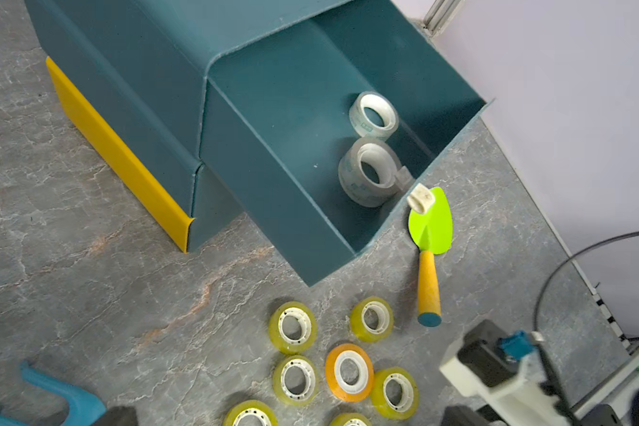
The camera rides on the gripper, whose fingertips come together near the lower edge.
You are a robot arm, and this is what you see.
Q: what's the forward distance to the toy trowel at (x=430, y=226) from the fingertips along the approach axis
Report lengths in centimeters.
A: 35.7 cm or so.
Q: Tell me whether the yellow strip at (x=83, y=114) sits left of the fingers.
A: yes
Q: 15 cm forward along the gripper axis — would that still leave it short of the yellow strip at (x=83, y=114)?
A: yes
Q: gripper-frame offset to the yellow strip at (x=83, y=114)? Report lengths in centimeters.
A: Shift 19.0 cm left, 5.0 cm up and 26.1 cm forward.
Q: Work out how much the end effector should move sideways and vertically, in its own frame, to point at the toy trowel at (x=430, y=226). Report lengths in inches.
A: In the gripper frame, pointing the fingers straight at the toy trowel at (x=430, y=226) calls for a shift of 8.3 in right and 4.0 in down.
